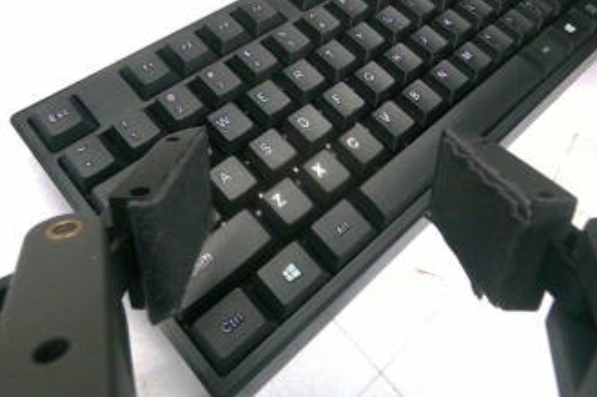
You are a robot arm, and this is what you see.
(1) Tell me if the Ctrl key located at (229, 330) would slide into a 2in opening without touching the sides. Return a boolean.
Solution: true
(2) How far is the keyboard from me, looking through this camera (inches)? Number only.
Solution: 6.6
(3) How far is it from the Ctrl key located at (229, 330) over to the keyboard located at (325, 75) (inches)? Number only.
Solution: 4.3
